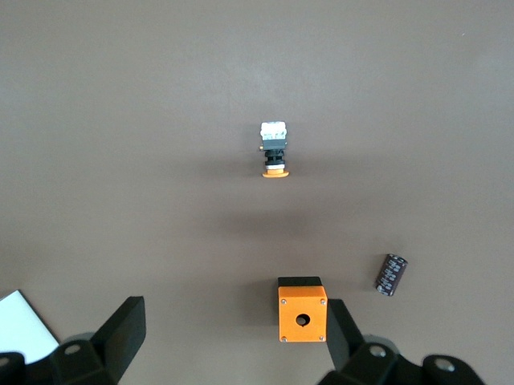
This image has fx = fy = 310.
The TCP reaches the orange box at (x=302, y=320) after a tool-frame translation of 3 inches right, 7 inches down and 12 inches forward.
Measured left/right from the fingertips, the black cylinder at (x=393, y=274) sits 9 inches right.
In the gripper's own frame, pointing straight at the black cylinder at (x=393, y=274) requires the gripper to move down.
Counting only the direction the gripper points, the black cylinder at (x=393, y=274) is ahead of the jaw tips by 13 inches.
